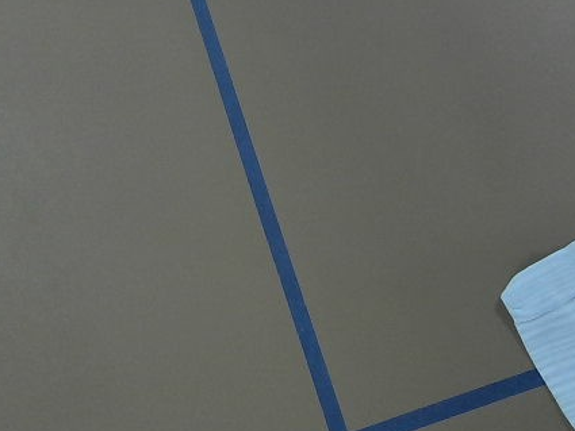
how about pixel 506,122, is it farther than 170 mm from the camera
Yes or no? yes
how about pixel 133,76, is it farther than 700 mm from the camera
Yes or no? no
how about pixel 344,131, is it farther than 210 mm from the camera
Yes or no? yes
how about pixel 543,406, is it farther than 700 mm from the camera
Yes or no? no
how about pixel 177,123, is it farther than 170 mm from the camera
Yes or no? yes
how about pixel 83,400, is it farther than 180 mm from the camera
Yes or no? yes
depth from camera for pixel 384,231
(in mm) 373 mm.
Pixel 344,131 and pixel 506,122: distance in mm? 99 mm or so.
